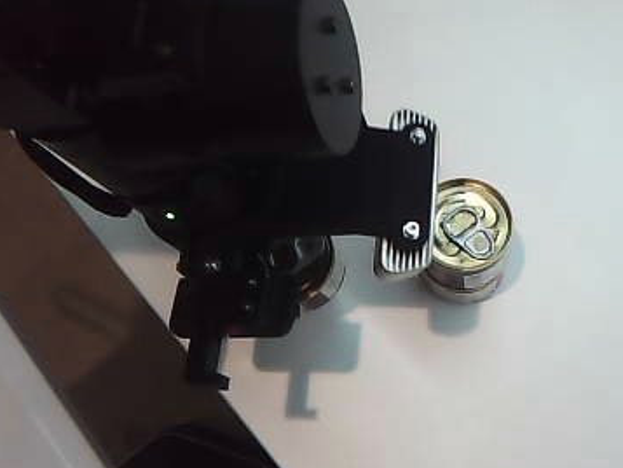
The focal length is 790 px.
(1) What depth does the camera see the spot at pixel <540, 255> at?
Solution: 48.3 cm.
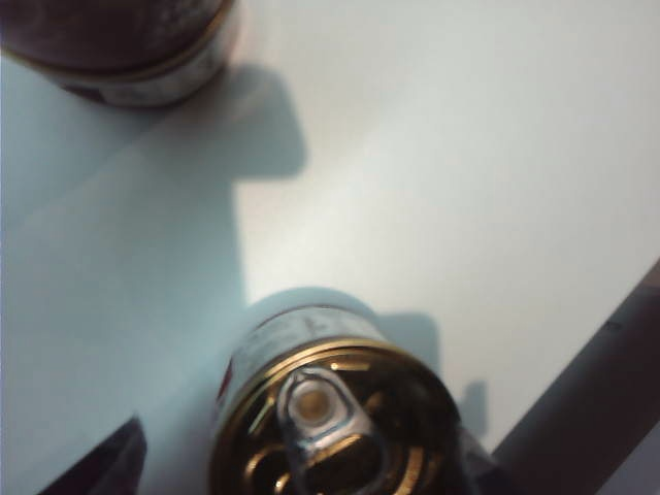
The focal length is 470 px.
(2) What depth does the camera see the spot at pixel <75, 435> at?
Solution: 11.9 cm.
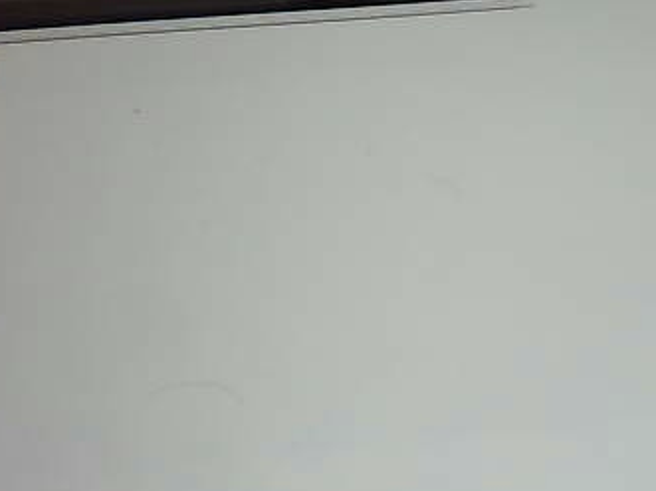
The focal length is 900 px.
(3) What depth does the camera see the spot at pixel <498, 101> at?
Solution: 42.3 cm.
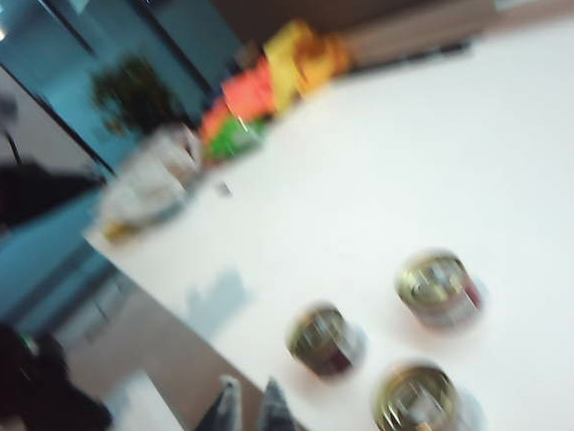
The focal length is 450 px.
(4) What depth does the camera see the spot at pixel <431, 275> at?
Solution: 34.8 cm.
